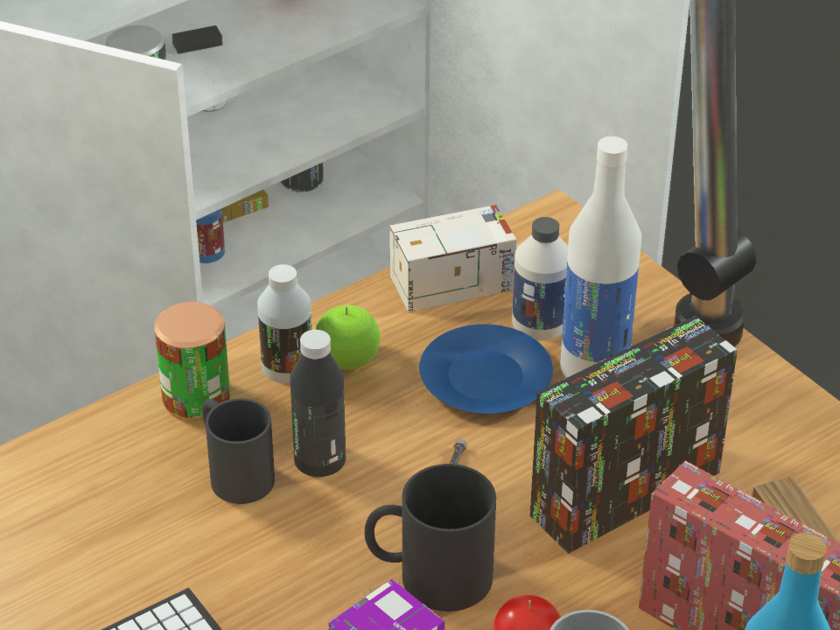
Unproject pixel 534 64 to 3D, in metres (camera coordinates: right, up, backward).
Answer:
(0.168, 0.369, -2.904)

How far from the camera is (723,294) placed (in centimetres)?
217.3

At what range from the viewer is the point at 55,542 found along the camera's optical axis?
1.99m

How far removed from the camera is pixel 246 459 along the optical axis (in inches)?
78.37

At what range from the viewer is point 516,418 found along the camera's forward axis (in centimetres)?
212.9

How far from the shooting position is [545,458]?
76.48 inches

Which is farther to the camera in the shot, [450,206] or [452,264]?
[450,206]

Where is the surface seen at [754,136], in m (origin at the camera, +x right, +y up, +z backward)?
(0.629, 0.336, -3.709)

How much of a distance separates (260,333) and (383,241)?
4.105 feet

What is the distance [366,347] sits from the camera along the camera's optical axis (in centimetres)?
215.1

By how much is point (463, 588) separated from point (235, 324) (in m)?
1.43

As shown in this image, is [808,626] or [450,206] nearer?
[808,626]

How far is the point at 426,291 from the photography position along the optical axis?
2.25m

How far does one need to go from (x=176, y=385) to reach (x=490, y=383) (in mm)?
343

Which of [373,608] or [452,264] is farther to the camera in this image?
[452,264]

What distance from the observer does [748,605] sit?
181.3 centimetres

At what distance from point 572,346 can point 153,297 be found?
575mm

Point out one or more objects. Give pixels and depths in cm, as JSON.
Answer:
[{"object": "bottle", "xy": [282, 323], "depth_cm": 211.4}, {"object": "box", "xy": [452, 257], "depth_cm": 223.2}]
